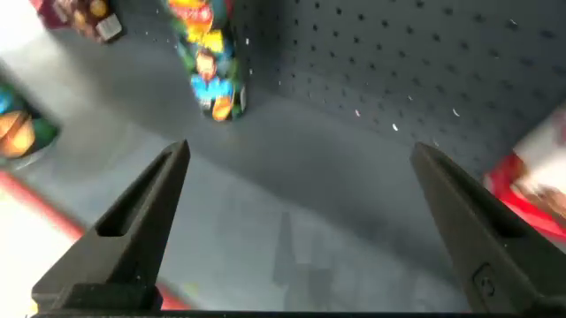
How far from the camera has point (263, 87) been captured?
0.464 m

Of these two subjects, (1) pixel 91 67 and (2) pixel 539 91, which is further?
(1) pixel 91 67

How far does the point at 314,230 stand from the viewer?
326 millimetres

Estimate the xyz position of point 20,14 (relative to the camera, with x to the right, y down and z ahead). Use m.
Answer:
(-0.550, -0.303, 0.605)

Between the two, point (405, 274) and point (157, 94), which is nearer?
point (405, 274)

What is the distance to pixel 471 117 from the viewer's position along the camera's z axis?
12.95 inches

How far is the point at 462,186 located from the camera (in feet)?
0.309

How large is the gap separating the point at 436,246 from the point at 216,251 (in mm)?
240

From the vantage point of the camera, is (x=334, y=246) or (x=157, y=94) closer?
(x=334, y=246)

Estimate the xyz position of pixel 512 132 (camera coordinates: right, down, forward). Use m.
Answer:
(0.254, -0.028, 0.317)

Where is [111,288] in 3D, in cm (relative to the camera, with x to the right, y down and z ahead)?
(-3.6, 2.8, 6.1)

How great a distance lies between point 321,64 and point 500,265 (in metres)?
0.346

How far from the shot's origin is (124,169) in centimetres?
37.8

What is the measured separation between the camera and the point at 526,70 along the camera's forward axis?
10.64 inches

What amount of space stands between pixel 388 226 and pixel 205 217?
0.693 ft

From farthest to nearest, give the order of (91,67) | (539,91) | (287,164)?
(91,67), (287,164), (539,91)

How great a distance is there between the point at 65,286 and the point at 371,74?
359 mm

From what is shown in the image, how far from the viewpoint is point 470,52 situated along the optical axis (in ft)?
0.931

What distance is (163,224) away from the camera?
0.310ft

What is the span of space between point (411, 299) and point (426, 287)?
0.84 inches

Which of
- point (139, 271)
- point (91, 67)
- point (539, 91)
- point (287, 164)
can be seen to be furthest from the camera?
point (91, 67)

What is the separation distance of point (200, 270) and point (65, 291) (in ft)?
0.850

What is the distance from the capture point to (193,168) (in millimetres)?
380
